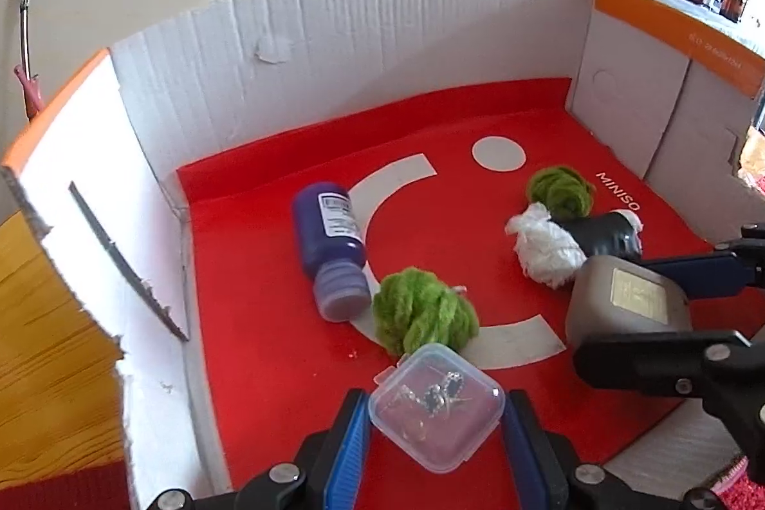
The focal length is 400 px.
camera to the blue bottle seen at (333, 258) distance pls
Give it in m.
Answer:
Close to 0.145 m.
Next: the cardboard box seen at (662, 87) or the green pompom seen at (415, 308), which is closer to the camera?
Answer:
The green pompom is closer to the camera.
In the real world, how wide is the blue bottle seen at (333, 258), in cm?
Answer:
2.6 cm wide.
